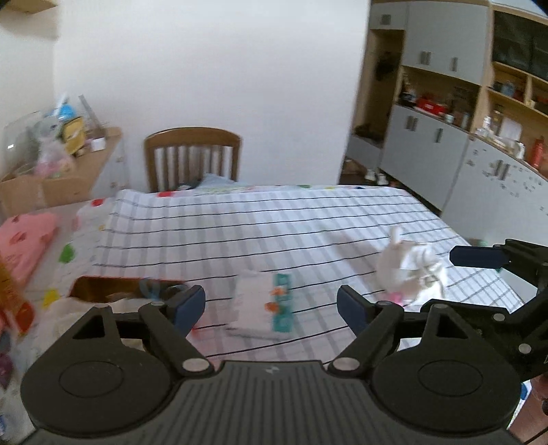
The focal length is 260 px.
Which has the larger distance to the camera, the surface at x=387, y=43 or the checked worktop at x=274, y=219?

the surface at x=387, y=43

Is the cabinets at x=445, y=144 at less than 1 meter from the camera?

no

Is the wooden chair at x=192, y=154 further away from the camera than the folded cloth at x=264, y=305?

yes

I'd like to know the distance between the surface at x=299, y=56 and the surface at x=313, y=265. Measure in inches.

46.1 inches

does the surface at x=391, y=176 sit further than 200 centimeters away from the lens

yes

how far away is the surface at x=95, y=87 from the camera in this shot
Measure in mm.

849 millimeters

